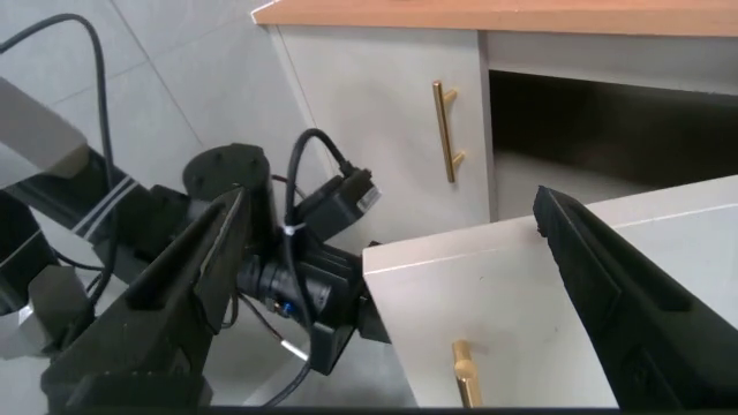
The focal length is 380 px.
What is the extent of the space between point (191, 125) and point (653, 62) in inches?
23.73

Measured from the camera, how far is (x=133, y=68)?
21.30 inches

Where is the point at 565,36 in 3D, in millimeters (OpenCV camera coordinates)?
(166, -144, 318)

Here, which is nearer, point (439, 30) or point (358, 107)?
point (439, 30)

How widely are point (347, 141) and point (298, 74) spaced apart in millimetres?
143

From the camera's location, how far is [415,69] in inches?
17.75

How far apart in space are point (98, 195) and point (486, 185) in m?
0.412

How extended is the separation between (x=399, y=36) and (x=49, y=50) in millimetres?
451

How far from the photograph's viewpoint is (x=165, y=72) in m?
0.565

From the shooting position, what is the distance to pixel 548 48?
33.8 centimetres

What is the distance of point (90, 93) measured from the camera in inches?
20.63

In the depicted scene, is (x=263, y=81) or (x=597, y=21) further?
(x=263, y=81)

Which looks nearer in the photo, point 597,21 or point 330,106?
point 597,21

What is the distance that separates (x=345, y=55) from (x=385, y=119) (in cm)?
10.5

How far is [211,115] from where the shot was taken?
0.627 metres

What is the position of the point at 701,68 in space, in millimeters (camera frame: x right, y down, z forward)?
(240, -100, 272)

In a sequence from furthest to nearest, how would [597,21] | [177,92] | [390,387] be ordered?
[390,387] → [177,92] → [597,21]

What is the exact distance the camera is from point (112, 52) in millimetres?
521

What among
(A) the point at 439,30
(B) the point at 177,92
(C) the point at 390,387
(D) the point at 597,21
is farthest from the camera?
(C) the point at 390,387

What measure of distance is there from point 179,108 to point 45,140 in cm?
36.2

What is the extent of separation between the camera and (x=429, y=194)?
1.956 feet

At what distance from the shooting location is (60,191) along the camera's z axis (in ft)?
0.877

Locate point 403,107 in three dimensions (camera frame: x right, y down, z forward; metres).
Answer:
(0.046, -0.134, 0.512)
